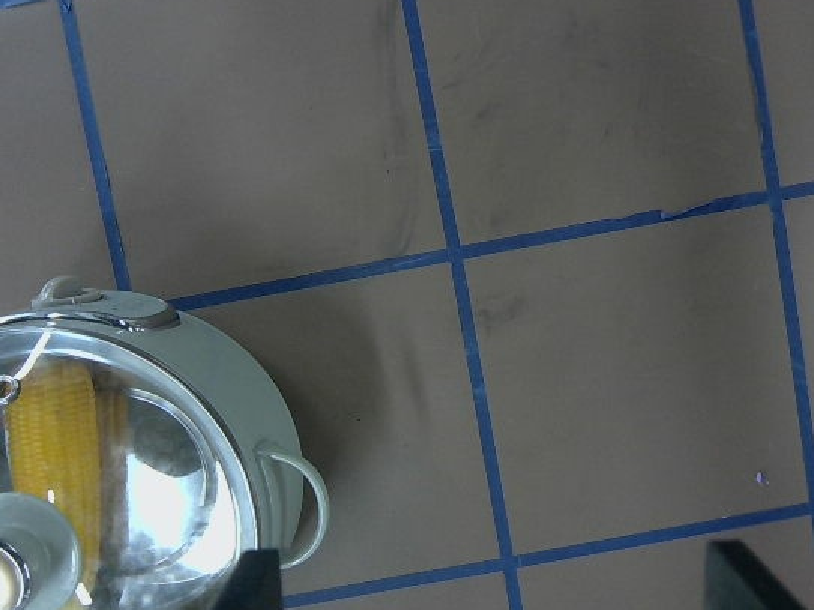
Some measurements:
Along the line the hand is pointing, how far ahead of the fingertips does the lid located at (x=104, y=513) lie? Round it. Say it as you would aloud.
twenty-two centimetres
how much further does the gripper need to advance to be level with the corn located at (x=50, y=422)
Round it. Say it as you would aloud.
twenty-two centimetres
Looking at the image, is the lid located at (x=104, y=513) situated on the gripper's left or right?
left
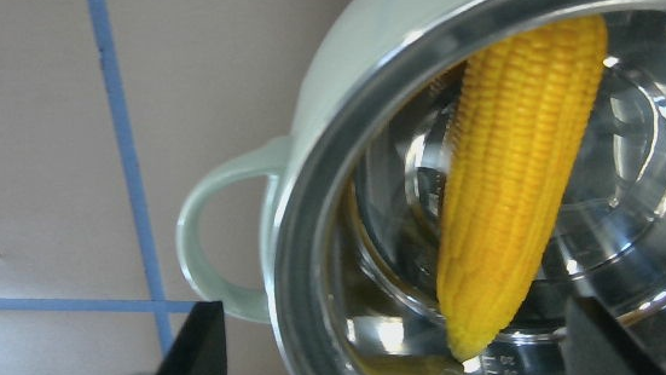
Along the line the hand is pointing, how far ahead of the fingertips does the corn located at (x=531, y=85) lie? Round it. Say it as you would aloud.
five centimetres
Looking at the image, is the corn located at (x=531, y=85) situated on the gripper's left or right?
right
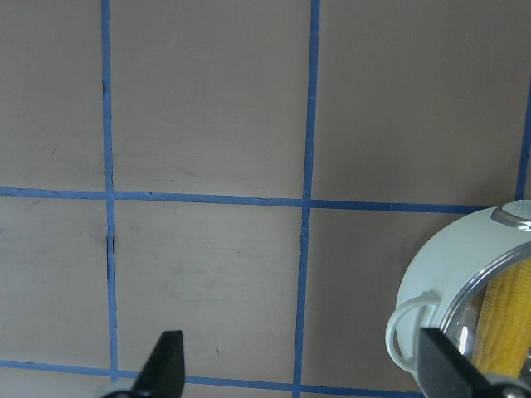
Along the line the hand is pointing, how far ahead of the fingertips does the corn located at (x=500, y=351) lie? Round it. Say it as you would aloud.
twenty centimetres
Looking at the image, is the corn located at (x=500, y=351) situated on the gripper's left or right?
right
